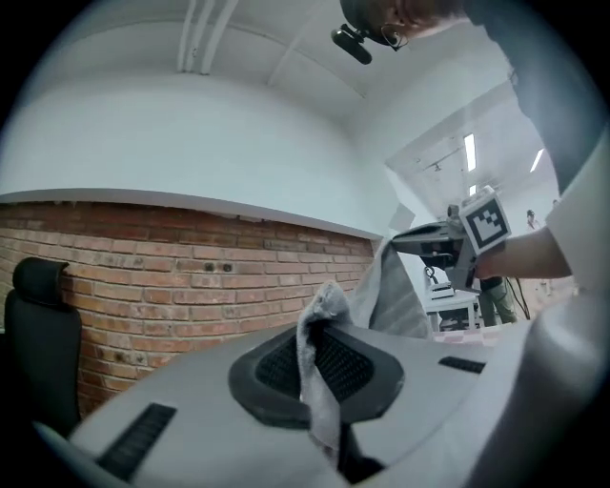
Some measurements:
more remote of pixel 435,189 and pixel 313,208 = pixel 435,189
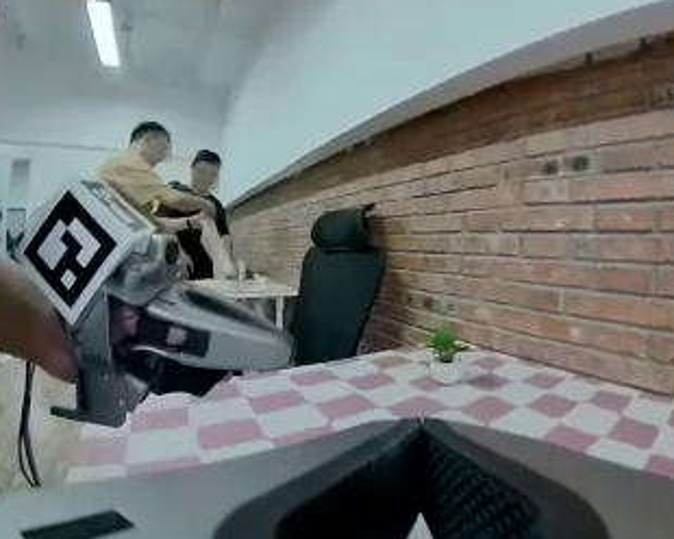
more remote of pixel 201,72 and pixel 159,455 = pixel 201,72
